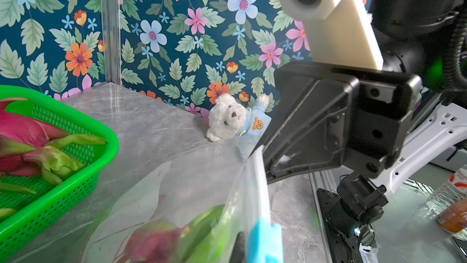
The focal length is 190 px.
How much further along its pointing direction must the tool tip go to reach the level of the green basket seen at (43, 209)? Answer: 10.0 cm
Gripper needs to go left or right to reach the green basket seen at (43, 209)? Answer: Left
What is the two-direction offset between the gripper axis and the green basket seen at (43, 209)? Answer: Left: 24.6 cm, then down: 8.9 cm
